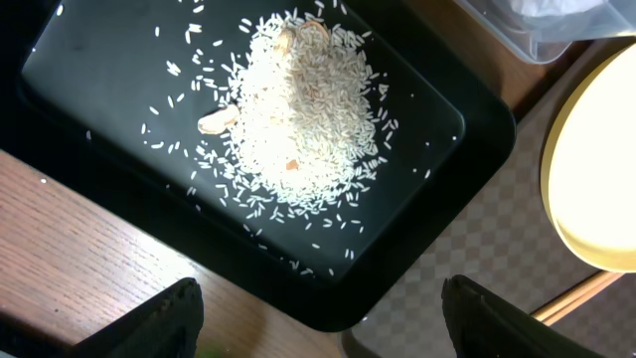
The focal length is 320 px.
Tell me how the hand must move, in its own frame, to be at the black tray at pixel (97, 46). Give it in inches. Use signs: + is right and up and forward. -> -5.2, 2.4, 5.2
the depth at the yellow plate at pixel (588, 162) in inches? -> 9.7
Left or right of the gripper: the yellow plate? -> right
